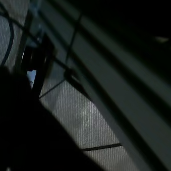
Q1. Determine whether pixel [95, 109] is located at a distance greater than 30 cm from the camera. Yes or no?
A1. Yes.

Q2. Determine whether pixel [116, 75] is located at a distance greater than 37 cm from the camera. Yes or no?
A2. No.

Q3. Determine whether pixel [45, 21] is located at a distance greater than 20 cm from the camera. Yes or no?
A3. Yes.

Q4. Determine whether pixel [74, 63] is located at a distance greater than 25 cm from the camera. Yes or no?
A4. Yes.

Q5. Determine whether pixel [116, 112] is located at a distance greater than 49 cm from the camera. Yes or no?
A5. No.

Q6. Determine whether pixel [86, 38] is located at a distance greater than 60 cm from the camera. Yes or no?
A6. No.

